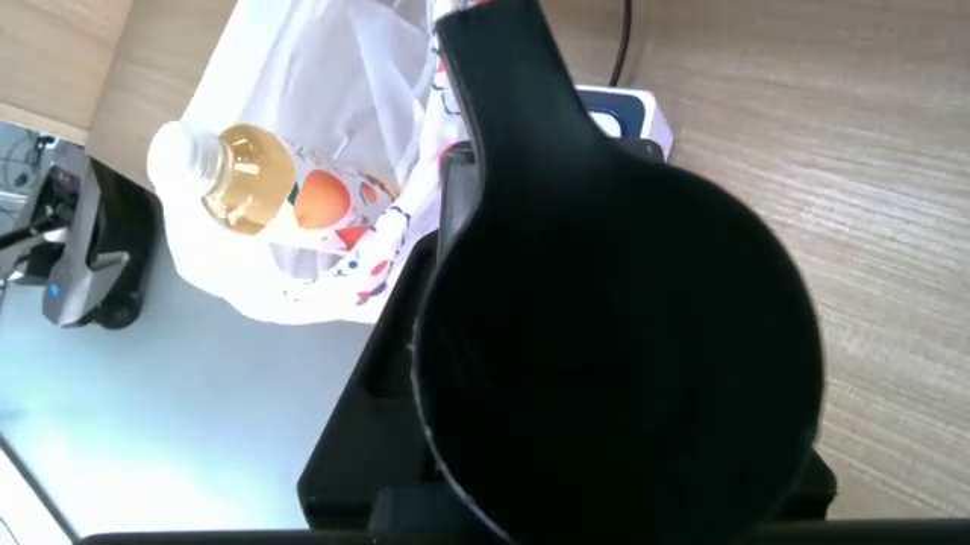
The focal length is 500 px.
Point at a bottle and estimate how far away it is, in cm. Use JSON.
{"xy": [243, 173], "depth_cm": 27.5}
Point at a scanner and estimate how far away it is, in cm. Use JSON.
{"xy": [634, 115], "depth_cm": 25.4}
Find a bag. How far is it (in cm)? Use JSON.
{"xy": [328, 91], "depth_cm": 43.3}
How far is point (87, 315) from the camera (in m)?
1.60
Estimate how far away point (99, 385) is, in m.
1.78
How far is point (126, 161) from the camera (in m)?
0.60
